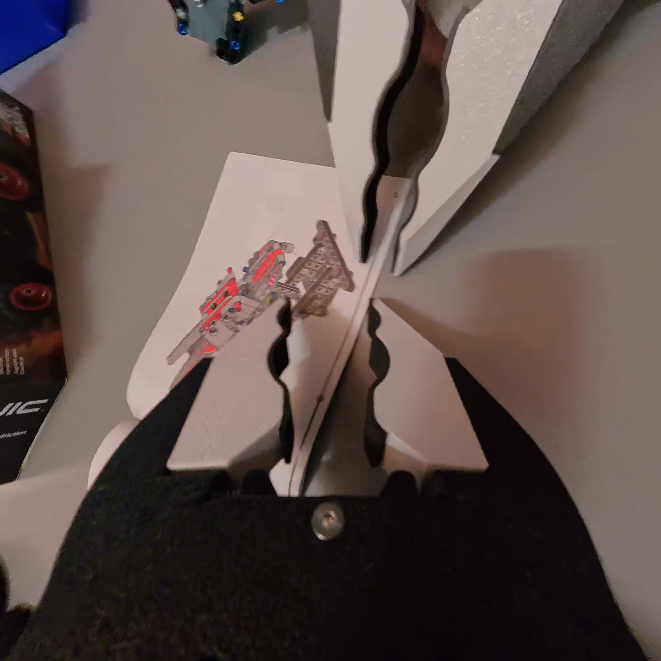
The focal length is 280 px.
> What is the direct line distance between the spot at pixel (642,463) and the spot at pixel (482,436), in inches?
4.2
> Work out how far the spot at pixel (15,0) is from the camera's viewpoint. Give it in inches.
9.0
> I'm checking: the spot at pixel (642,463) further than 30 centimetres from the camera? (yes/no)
No.
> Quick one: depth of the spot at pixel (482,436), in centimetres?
6.9
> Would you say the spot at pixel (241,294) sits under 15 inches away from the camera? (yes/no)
Yes.
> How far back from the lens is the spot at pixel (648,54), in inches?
5.1
